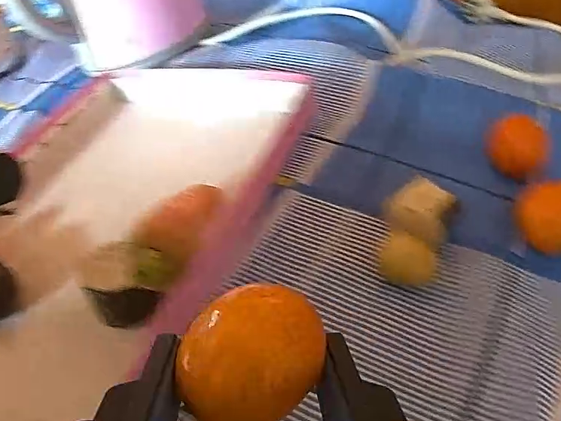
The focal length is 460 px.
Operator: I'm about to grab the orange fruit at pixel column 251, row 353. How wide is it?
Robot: 3.8 cm
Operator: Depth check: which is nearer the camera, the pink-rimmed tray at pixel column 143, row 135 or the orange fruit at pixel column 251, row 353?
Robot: the orange fruit
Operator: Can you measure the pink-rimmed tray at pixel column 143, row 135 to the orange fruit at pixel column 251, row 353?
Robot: 26.8 cm
